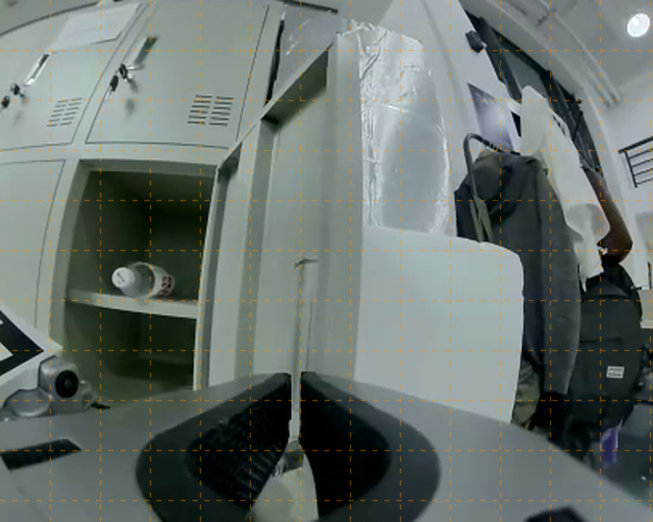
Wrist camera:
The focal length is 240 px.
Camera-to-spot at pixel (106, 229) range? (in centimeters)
35.9 cm
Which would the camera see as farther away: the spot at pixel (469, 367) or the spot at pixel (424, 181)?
The spot at pixel (424, 181)
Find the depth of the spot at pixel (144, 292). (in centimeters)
32.4 cm
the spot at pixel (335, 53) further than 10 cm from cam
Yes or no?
Yes
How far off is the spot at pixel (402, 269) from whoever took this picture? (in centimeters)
32.8 cm
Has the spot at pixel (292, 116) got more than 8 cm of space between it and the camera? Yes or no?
Yes
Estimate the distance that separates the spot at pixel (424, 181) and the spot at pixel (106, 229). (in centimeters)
67.1 cm
